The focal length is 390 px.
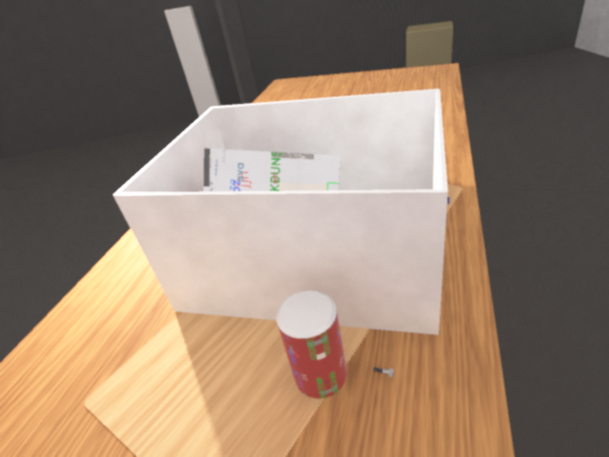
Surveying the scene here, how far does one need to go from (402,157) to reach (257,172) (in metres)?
0.28

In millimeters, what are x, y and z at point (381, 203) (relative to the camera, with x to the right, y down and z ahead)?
(80, -26, 410)

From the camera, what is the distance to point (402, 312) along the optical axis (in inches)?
19.84

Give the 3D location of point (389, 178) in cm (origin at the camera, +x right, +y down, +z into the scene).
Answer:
(15.7, -9.2, 72.3)

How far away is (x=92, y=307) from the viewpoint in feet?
2.20

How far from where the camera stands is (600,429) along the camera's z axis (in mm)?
1181

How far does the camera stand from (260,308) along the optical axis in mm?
570

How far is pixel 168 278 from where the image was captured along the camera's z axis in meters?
0.58

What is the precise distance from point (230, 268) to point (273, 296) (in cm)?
7.1

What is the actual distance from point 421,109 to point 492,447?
47.6 centimetres

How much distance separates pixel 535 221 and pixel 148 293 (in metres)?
1.94

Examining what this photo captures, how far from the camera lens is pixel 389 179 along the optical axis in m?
0.72

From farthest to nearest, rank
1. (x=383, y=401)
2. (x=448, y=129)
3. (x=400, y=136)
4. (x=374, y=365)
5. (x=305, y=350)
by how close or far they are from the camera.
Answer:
1. (x=448, y=129)
2. (x=400, y=136)
3. (x=374, y=365)
4. (x=383, y=401)
5. (x=305, y=350)

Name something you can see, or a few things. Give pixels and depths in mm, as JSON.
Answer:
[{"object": "can", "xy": [313, 343], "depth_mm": 403}]

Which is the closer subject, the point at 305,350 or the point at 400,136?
the point at 305,350

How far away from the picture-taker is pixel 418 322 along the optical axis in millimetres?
508

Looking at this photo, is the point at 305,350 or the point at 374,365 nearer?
the point at 305,350

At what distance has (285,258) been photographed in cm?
49.4
